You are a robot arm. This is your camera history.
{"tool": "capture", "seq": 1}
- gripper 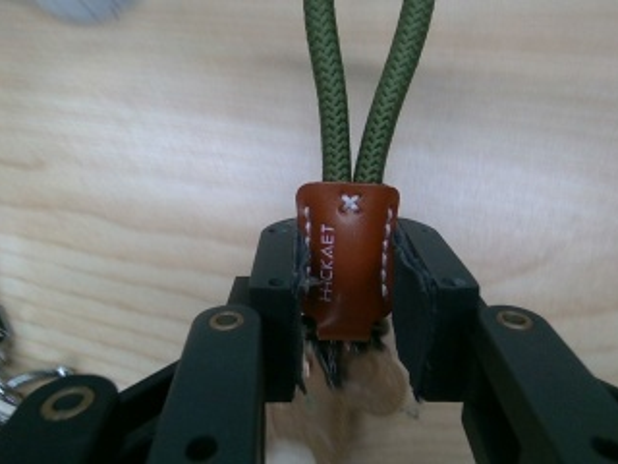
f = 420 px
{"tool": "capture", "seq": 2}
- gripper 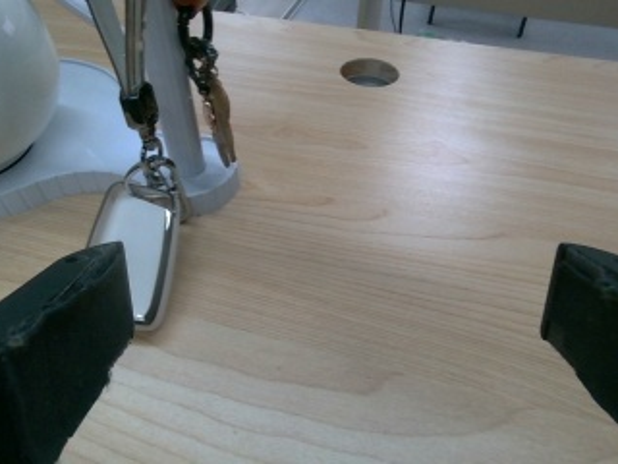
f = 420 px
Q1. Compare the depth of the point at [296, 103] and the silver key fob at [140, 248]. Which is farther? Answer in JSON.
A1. {"estimate": "point at [296, 103]"}

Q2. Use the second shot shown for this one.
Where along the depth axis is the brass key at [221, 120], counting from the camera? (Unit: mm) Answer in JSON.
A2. {"estimate_mm": 213}

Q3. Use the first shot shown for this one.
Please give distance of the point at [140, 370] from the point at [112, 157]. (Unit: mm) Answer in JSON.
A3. {"estimate_mm": 77}

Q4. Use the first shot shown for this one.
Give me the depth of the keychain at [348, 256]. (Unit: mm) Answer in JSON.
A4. {"estimate_mm": 88}

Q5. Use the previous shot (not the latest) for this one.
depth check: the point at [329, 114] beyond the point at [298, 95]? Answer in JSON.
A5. {"estimate": false}

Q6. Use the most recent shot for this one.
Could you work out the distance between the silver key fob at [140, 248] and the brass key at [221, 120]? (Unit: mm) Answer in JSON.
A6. {"estimate_mm": 75}

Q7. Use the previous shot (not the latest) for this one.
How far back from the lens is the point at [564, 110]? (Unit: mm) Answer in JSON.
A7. {"estimate_mm": 140}

